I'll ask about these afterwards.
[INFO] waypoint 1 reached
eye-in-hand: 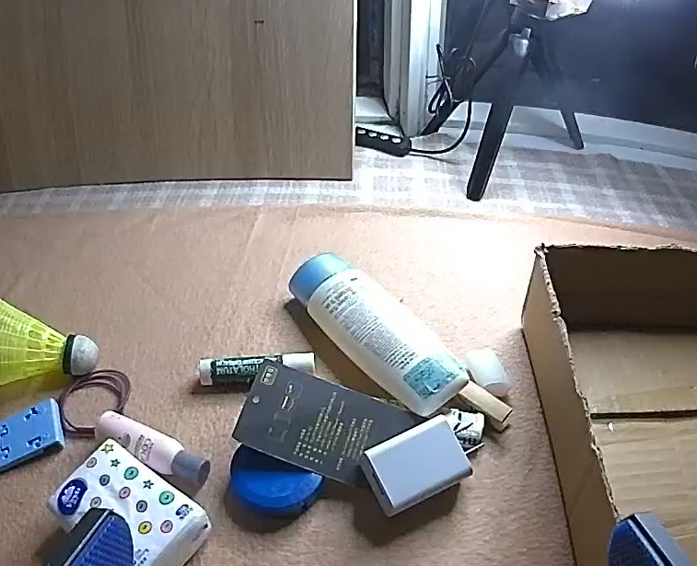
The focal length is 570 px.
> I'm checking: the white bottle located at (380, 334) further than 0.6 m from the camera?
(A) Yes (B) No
B
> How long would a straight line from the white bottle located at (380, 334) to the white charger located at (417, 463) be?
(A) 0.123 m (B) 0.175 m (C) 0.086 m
C
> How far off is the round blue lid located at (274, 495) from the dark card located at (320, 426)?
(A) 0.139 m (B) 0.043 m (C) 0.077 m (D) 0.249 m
B
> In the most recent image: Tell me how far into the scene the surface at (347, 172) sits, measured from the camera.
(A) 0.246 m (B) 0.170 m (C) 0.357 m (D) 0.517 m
D
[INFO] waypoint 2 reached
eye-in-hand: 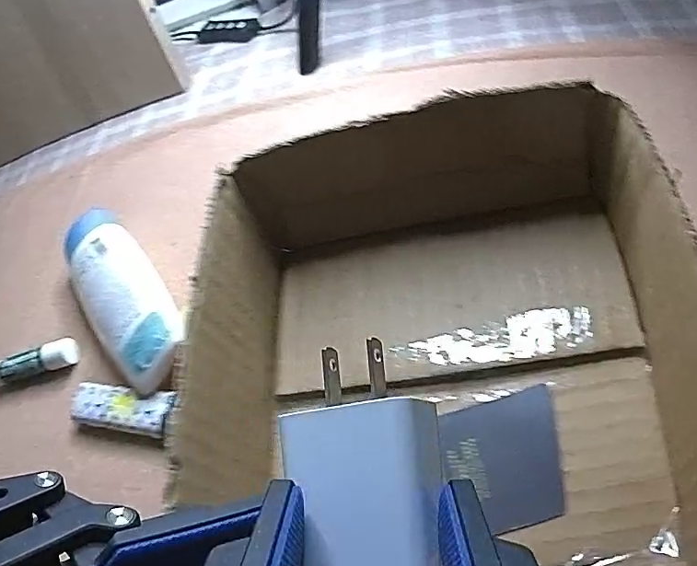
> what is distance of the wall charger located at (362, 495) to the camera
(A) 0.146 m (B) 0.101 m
B
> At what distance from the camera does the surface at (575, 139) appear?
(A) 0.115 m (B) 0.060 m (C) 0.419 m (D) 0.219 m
D
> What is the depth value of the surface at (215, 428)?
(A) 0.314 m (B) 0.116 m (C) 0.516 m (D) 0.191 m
D
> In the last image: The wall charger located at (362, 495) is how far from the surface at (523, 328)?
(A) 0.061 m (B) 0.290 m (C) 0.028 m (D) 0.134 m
D
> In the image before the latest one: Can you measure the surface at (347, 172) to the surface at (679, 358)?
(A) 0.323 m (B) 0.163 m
A
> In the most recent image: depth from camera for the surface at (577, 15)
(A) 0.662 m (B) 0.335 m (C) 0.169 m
B
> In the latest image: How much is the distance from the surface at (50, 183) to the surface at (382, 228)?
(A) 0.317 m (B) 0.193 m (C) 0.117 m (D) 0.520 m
A
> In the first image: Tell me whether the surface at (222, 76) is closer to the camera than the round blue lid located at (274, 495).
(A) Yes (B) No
B
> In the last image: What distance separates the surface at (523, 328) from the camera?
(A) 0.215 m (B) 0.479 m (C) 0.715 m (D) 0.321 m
A
